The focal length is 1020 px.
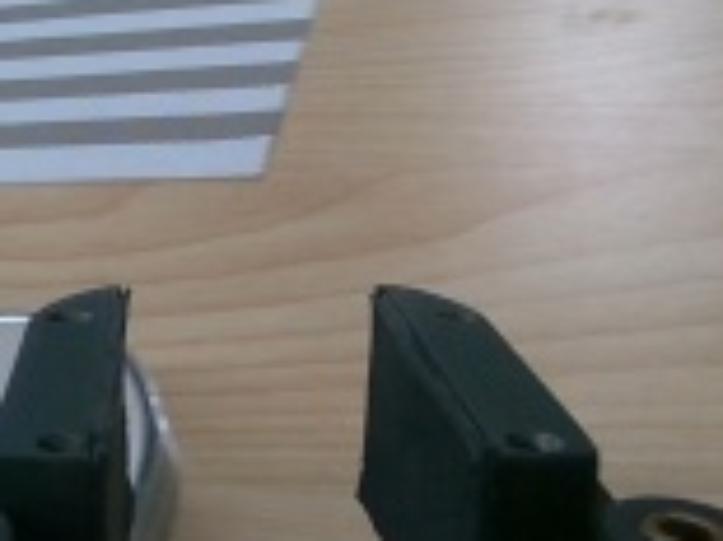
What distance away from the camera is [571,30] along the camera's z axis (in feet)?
0.862

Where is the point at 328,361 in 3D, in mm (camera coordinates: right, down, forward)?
(-6, 17, 189)

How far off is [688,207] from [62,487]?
16.4 centimetres

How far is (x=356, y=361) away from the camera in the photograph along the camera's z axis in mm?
189

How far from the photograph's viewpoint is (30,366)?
0.276 feet

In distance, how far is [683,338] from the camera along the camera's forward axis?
18.6cm

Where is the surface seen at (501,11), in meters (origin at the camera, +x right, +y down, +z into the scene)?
(0.034, -0.066, 0.273)

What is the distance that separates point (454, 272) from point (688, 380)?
0.046 m

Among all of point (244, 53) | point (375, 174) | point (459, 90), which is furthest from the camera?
point (244, 53)

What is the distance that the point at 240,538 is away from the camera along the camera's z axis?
16.2cm

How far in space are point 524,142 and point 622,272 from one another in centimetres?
4.5

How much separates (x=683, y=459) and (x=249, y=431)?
0.228 ft

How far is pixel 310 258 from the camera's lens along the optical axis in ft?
0.691

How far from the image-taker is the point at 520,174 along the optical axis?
0.224m

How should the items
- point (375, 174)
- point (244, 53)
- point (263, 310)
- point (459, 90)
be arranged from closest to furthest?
point (263, 310) < point (375, 174) < point (459, 90) < point (244, 53)

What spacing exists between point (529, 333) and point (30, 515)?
0.427ft

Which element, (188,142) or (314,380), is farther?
(188,142)

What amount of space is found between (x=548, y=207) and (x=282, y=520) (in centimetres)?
8.8

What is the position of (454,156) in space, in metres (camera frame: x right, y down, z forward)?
(0.019, -0.025, 0.231)

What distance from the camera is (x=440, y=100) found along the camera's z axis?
0.247m

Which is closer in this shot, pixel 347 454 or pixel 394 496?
pixel 394 496

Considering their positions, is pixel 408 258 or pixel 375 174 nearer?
pixel 408 258

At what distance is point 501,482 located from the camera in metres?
0.076
